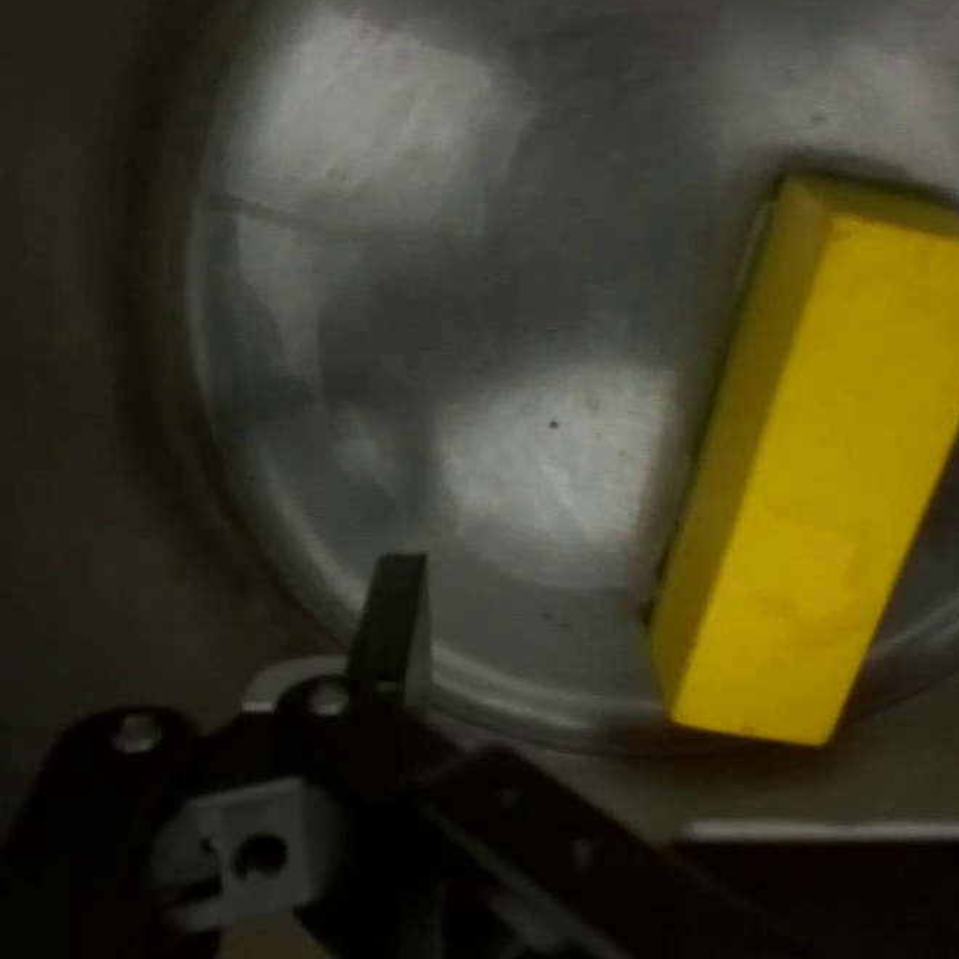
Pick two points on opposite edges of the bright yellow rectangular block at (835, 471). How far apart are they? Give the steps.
Real size ≈ 3.4 cm
Edge pixels: (706, 431), (927, 501)
Apparent size = √((927 - 706)² + (501 - 431)²) = 232 px
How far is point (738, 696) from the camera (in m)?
0.164
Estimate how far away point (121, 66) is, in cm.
13.6
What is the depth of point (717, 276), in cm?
16.3
